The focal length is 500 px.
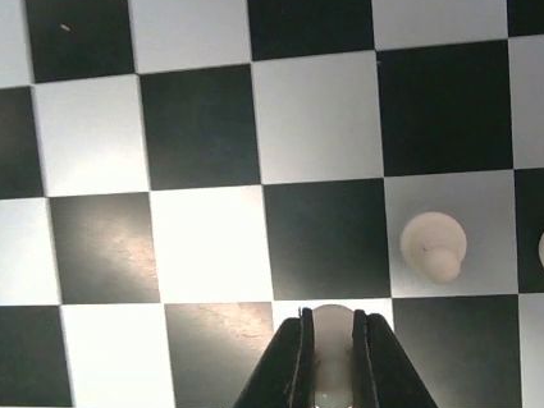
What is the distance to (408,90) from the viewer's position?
11.9 centimetres

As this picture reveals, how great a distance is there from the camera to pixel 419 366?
131 millimetres

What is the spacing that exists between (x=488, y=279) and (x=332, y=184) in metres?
0.046

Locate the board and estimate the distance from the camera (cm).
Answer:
(195, 128), 13.3 cm

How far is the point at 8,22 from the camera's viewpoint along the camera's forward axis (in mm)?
141

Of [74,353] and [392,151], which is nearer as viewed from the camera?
[392,151]

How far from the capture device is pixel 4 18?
14.1cm

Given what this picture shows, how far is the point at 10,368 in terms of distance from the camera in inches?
6.31

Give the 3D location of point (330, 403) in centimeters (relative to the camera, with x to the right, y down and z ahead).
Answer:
(1.0, 3.2, 8.3)

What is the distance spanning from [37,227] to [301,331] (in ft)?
0.322

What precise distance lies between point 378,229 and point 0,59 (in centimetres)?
11.4

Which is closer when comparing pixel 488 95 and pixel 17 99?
pixel 488 95

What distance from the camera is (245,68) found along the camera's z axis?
0.127m

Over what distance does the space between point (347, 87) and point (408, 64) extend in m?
0.016

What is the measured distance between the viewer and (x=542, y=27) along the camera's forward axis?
109 millimetres

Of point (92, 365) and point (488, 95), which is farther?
point (92, 365)

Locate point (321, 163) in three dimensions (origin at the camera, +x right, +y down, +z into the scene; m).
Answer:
(0.013, -0.011, 0.127)

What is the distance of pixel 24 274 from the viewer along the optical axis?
0.153m
